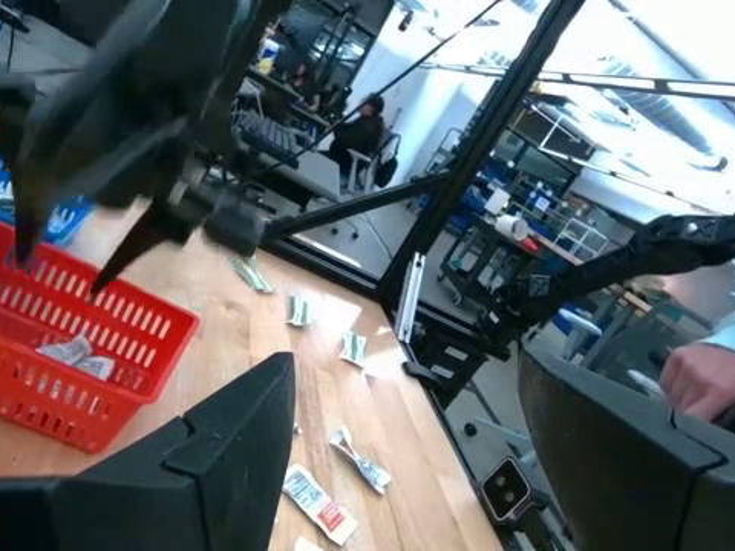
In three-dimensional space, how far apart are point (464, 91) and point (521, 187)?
approximately 35.8 in
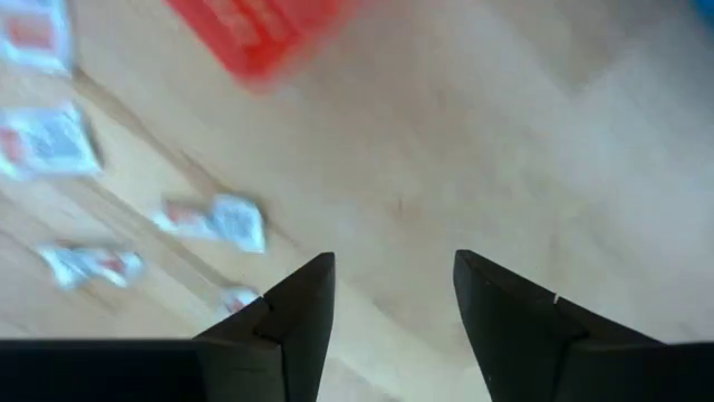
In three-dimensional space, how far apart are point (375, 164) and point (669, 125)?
approximately 5.2 in
